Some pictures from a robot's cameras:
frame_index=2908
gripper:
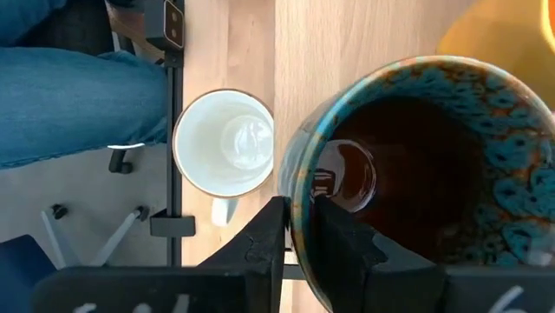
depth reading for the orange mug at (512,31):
12cm
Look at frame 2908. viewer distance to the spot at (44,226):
130cm
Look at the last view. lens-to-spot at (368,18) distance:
20cm
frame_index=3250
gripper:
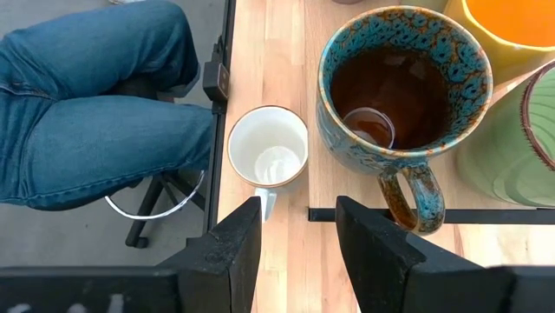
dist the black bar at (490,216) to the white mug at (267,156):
21cm
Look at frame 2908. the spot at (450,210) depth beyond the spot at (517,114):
4cm
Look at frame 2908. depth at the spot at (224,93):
24cm
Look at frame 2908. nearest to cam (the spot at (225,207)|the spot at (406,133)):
The spot at (406,133)
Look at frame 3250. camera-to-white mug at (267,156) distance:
31cm
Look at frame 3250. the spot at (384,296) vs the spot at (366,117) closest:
The spot at (384,296)
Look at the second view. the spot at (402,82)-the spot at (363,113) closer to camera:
The spot at (402,82)
